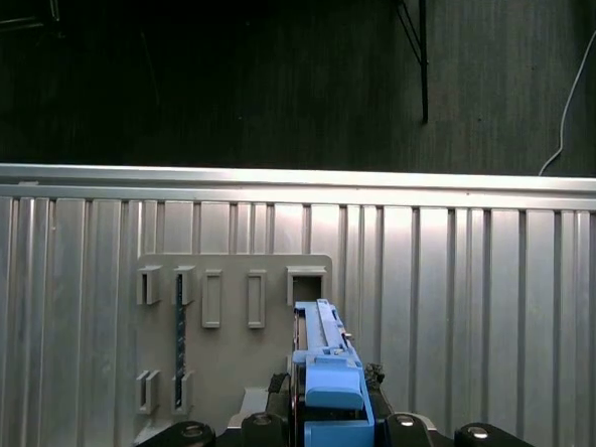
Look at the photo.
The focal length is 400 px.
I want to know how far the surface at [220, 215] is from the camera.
43.2 centimeters

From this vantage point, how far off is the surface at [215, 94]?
125.3 centimeters

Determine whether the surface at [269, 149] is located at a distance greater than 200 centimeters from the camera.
no

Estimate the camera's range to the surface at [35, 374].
42.7 centimeters

